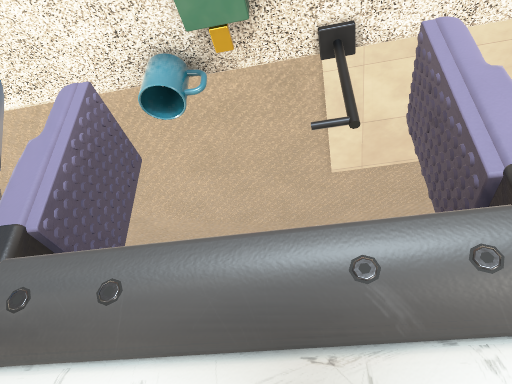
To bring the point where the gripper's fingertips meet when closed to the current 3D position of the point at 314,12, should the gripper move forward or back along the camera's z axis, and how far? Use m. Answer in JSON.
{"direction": "forward", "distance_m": 0.506}

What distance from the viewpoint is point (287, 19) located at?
64.3 cm

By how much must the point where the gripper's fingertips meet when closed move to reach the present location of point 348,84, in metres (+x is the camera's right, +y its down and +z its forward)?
(0.137, -0.131, 0.467)

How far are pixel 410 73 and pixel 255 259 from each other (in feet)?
6.66

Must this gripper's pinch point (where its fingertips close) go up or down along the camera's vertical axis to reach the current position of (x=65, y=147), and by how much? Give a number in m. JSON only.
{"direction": "down", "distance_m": 0.017}

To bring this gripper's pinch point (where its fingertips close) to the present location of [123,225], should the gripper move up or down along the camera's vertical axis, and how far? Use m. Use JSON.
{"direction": "down", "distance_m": 0.040}

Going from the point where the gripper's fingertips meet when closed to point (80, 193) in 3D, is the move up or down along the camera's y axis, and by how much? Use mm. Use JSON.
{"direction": "down", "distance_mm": 29}

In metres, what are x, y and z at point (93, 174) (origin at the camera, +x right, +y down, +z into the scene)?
(-0.047, -0.005, 0.116)

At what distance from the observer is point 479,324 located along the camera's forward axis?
0.06 meters

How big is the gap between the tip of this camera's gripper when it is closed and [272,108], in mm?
1980

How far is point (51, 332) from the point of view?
0.220 ft

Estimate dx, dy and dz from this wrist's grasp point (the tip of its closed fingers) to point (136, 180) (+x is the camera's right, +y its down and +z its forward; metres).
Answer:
(-0.043, 0.025, 0.015)

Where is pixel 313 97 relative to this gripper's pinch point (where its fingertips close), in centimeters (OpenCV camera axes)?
(28.8, -44.5, 187.9)

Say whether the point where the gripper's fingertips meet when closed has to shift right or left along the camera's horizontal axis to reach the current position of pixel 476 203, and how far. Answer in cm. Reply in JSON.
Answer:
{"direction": "right", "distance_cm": 4.6}

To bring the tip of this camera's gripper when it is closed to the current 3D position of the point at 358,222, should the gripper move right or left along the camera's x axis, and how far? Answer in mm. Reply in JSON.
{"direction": "right", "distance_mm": 17}

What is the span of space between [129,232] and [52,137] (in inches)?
124.45

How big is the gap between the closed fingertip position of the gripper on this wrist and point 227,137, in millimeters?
2136

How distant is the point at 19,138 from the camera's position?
222.7cm

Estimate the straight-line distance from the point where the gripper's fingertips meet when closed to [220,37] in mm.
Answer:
537

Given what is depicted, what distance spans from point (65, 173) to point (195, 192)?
2.60 metres
